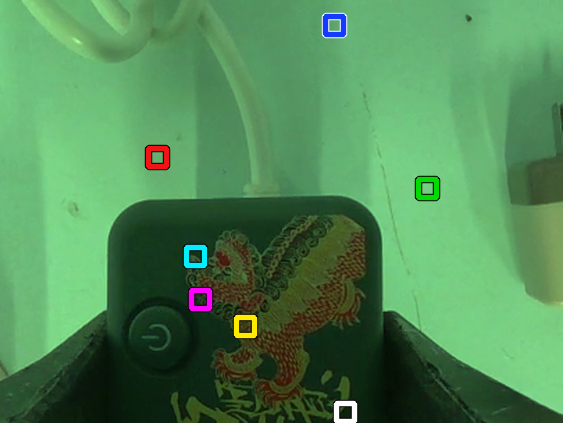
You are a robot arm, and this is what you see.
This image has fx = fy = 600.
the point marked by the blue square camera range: 19.5 centimetres
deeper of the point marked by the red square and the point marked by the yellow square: the point marked by the red square
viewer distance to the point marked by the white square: 11.3 centimetres
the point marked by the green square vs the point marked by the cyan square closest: the point marked by the cyan square
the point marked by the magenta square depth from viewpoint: 11.6 centimetres
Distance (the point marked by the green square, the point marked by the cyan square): 10.2 centimetres
